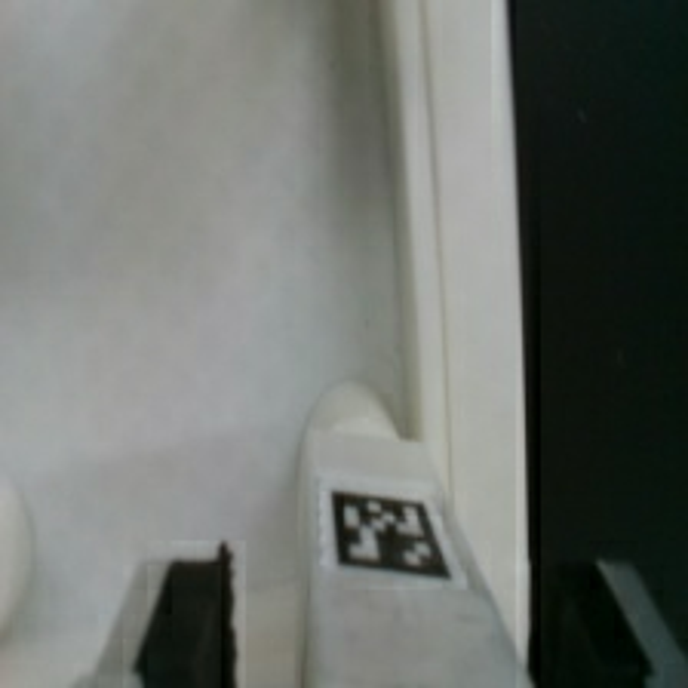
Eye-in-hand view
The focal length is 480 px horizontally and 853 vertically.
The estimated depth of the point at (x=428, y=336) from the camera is 5.0 in.
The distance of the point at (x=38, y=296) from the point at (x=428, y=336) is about 4.4 in.
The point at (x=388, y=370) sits 6.0 in from the camera.
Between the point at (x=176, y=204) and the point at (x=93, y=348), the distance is 1.4 in.
